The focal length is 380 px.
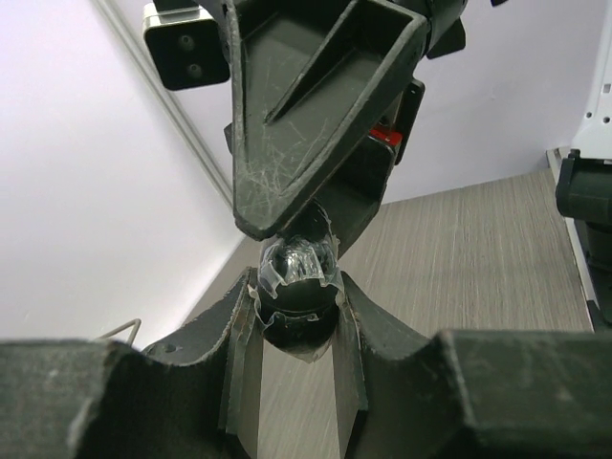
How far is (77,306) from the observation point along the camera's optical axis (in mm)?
661

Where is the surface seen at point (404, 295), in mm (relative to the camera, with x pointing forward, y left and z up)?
(561, -147, -96)

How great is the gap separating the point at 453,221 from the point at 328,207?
1.742ft

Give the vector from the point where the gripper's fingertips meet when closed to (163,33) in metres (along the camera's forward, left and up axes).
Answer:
(0.041, 0.070, 0.120)

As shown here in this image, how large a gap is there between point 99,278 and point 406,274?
55.8 centimetres

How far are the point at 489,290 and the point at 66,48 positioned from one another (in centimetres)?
84.5

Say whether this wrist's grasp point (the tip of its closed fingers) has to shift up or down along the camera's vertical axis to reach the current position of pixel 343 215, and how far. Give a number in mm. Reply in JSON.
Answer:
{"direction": "up", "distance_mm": 26}

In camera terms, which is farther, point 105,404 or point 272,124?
point 272,124

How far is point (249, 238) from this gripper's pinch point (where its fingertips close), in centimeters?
86.5

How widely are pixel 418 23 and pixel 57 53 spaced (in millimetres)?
810

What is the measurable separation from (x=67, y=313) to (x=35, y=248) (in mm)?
122

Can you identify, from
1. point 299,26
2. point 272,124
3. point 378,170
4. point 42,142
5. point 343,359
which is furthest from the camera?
point 42,142

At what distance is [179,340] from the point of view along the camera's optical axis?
0.08 meters

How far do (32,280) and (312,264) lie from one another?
0.68 meters

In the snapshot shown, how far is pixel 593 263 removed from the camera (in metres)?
0.43

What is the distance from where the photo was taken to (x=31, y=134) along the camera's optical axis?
2.086ft

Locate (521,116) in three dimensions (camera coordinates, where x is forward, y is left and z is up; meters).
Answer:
(0.648, -0.374, 0.201)

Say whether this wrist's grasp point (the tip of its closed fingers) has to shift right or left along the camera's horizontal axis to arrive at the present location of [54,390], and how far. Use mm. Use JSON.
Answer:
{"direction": "left", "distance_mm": 18}

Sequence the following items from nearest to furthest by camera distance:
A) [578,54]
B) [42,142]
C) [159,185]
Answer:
1. [578,54]
2. [42,142]
3. [159,185]

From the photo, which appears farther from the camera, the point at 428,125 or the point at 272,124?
the point at 428,125

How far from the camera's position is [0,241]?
1.903ft

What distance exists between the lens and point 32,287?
60.6cm

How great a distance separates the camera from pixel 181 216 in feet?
2.89

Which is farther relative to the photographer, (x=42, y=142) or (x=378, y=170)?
(x=42, y=142)

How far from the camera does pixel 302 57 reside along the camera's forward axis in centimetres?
12.4

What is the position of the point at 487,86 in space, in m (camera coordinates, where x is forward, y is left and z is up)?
(0.636, -0.308, 0.248)

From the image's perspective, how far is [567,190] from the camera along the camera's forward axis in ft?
1.27
